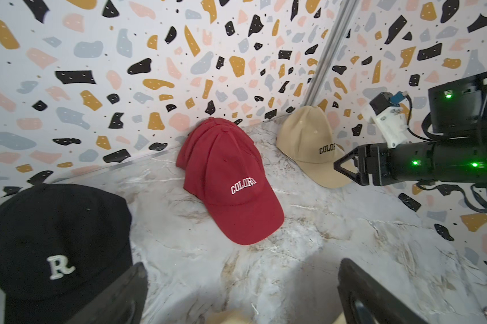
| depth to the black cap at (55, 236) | 272mm |
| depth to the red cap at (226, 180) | 399mm |
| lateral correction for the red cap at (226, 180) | left |
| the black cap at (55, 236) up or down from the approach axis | down |
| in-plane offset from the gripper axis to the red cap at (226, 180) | left 31mm, down 125mm |
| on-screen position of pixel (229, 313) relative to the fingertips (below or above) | below |
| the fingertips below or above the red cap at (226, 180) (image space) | below |
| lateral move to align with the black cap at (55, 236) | left 265mm |
